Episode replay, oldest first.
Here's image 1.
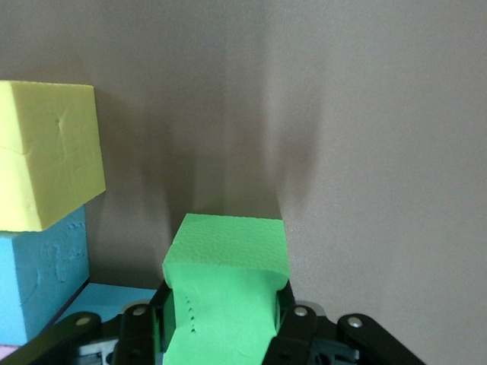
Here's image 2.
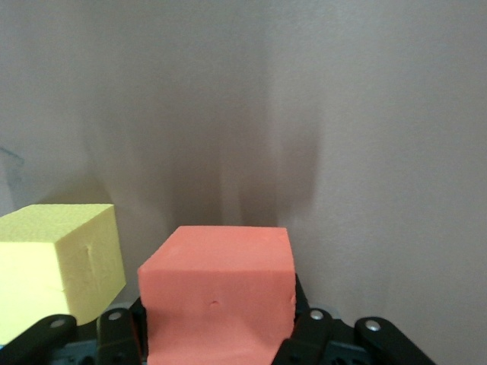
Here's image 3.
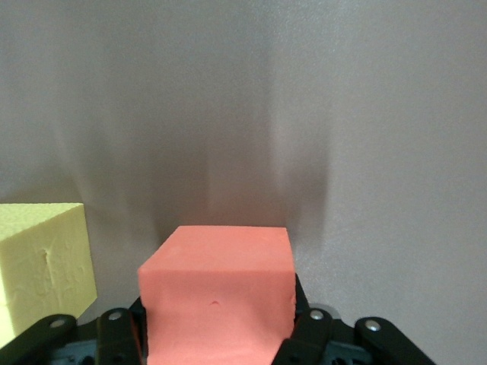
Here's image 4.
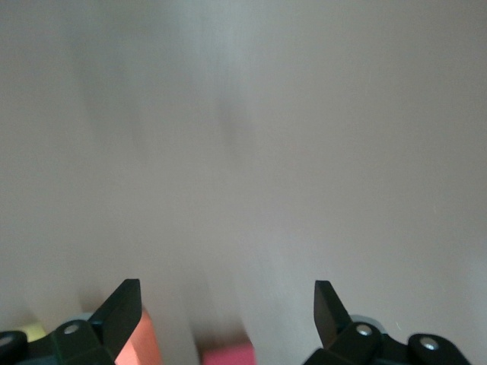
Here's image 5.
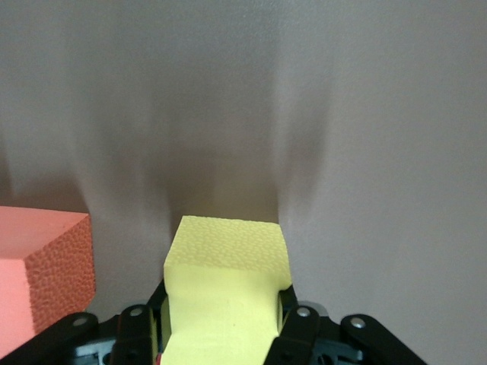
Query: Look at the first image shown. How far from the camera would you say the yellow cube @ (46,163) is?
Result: 13 cm, roughly.
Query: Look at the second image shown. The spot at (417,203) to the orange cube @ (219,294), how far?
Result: Best guess: 14 cm.
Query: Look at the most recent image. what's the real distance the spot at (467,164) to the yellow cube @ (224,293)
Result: Roughly 16 cm in a straight line.
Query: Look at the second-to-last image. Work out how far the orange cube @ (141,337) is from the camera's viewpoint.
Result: 31 cm.
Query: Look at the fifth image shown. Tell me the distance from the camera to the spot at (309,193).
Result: Around 18 cm.
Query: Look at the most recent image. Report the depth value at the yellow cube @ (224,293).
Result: Roughly 13 cm from the viewpoint.
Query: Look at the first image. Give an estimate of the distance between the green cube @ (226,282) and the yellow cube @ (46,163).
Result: 9 cm
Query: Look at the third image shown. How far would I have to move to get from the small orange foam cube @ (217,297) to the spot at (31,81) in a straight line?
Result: It's about 15 cm.
